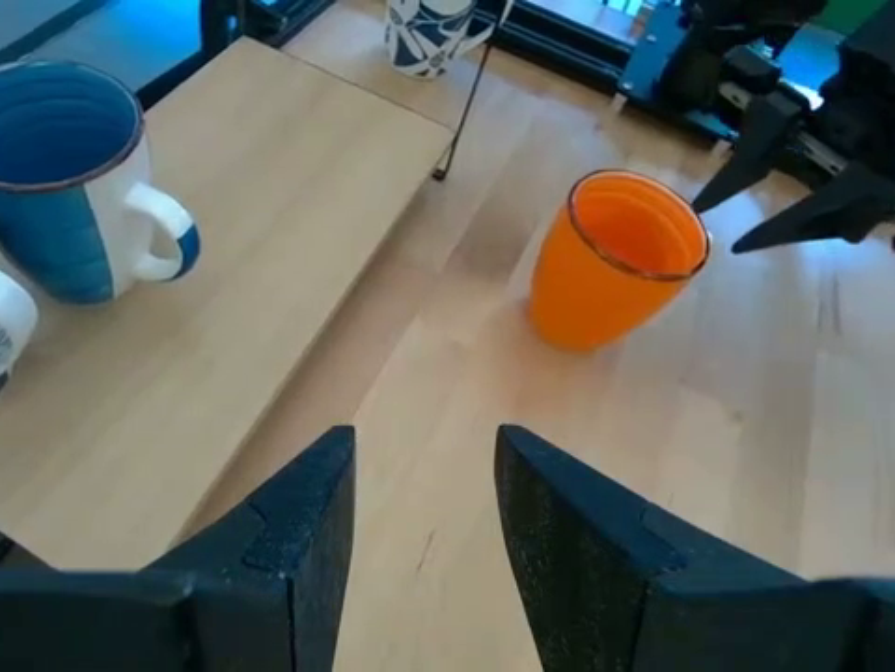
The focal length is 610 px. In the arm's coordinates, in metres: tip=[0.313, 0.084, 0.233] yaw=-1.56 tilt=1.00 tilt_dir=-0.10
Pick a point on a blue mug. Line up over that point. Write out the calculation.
Blue mug: at (36, 124)
Where the gripper would land: (309, 663)
Gap right in the image ≈ -0.161 m
Gap up in the image ≈ 0.214 m
Image right, in the arm's axes = (cos(yaw), sin(yaw)) = (cos(-1.56), sin(-1.56)) = (0.011, -1.000)
Image up, in the arm's axes = (-sin(yaw), cos(yaw)) = (1.000, 0.011)
Move = gap right × image right + gap up × image up = -0.161 × (0.011, -1.000) + 0.214 × (1.000, 0.011) = (0.212, 0.163) m
New position = tip + move = (0.313, 0.084) + (0.212, 0.163) = (0.525, 0.247) m
Length of the move = √(0.212² + 0.163²) = 0.267 m
Lined up before the move (within 0.02 m)? 0.267 ≥ 0.02, so no
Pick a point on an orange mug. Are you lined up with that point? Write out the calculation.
Orange mug: at (646, 236)
Where the gripper would land: (309, 663)
Gap right in the image ≈ 0.193 m
Gap up in the image ≈ 0.234 m
Image right, in the arm's axes = (cos(yaw), sin(yaw)) = (cos(-1.56), sin(-1.56)) = (0.011, -1.000)
Image up, in the arm's axes = (-sin(yaw), cos(yaw)) = (1.000, 0.011)
Move = gap right × image right + gap up × image up = 0.193 × (0.011, -1.000) + 0.234 × (1.000, 0.011) = (0.236, -0.190) m
New position = tip + move = (0.313, 0.084) + (0.236, -0.190) = (0.549, -0.106) m
Length of the move = √(0.236² + (-0.190)²) = 0.303 m
Lined up (within 0.02 m)? 0.303 ≥ 0.02, so no
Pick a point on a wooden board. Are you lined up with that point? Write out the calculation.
Wooden board: at (293, 157)
Where the gripper would land: (309, 663)
Gap right in the image ≈ -0.036 m
Gap up in the image ≈ 0.309 m
Image right, in the arm's axes = (cos(yaw), sin(yaw)) = (cos(-1.56), sin(-1.56)) = (0.011, -1.000)
Image up, in the arm's axes = (-sin(yaw), cos(yaw)) = (1.000, 0.011)
Move = gap right × image right + gap up × image up = -0.036 × (0.011, -1.000) + 0.309 × (1.000, 0.011) = (0.309, 0.039) m
New position = tip + move = (0.313, 0.084) + (0.309, 0.039) = (0.622, 0.123) m
Length of the move = √(0.309² + 0.039²) = 0.311 m
Lined up (within 0.02 m)? 0.311 ≥ 0.02, so no
